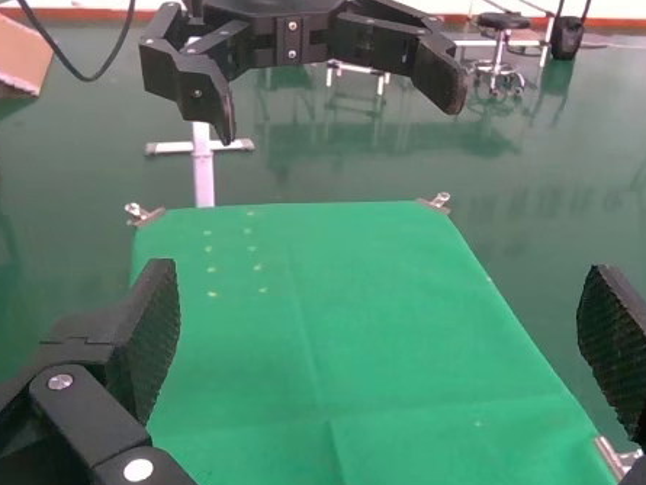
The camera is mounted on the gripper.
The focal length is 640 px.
**What's the z-distance of the spot at (415, 333) from the camera (millimetres)? A rough figure will do. Tell me briefly.**
936 mm or so.

**What's the z-distance of the spot at (308, 215) from the camera (millimetres)? A rough figure will do. Tell me briefly.**
1234 mm or so.

**What's the z-distance of the spot at (151, 182) from the camera (millimetres)? A rough figure will do. Tell me briefly.**
2599 mm or so.

**What's the z-distance of the spot at (337, 349) from the camera (millimetres)? A rough figure will do. Tell me briefly.**
913 mm or so.

**What's the z-distance of the spot at (186, 327) from the camera (millimetres)? A rough figure will do. Tell me briefly.**
964 mm or so.

**What's the z-distance of the spot at (57, 172) from the camera (millimetres)? A rough figure will do. Tell me briefly.**
2667 mm or so.

**Could you work out the distance between the spot at (415, 333) and the spot at (337, 349) (millimetres)? A rough figure will do. Tell me briefly.**
I'd say 121 mm.

